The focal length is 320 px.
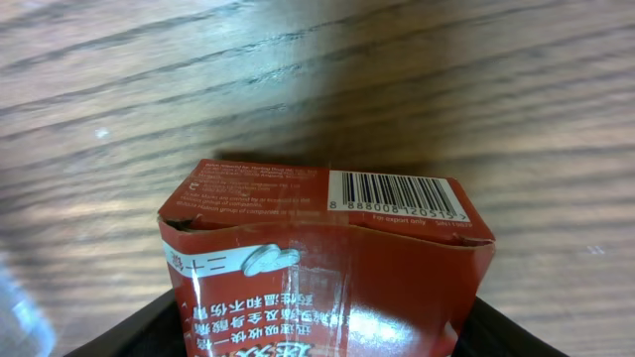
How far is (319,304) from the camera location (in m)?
0.068

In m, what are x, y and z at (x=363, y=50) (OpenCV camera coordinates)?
(0.012, -0.032, 0.081)

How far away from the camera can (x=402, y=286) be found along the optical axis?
0.064 metres

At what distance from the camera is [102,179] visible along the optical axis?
0.339 feet

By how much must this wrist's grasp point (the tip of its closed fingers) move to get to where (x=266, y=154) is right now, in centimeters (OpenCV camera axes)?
(-1.4, -4.2, 0.1)

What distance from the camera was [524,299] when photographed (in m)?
0.115

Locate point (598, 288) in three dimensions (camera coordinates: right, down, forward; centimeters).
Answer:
(9.8, 3.8, 11.0)

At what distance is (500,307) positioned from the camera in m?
0.117

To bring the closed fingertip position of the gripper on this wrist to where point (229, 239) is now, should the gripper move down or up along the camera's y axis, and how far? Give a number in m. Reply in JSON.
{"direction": "up", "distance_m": 0.023}

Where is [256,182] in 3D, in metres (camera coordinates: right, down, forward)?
(-0.014, 0.001, 0.075)

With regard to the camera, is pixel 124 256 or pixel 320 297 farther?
pixel 124 256

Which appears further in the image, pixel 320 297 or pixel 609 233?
pixel 609 233

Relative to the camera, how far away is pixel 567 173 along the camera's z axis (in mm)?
92

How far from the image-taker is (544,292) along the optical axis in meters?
0.113

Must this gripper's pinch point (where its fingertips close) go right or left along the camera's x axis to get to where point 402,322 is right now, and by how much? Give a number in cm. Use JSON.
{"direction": "right", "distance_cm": 1.9}

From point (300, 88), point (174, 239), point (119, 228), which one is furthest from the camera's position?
point (119, 228)

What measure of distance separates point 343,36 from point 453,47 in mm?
27

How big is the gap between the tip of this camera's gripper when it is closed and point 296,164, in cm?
3.9

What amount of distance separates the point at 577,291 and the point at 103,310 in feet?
0.596

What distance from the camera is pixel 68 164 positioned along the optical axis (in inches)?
3.99

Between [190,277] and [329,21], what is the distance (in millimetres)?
66

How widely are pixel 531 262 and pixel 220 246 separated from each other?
103 mm

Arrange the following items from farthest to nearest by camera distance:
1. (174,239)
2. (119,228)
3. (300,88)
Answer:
(119,228)
(300,88)
(174,239)

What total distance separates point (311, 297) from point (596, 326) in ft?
0.397

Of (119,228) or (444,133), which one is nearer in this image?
(444,133)

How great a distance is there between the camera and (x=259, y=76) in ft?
0.281
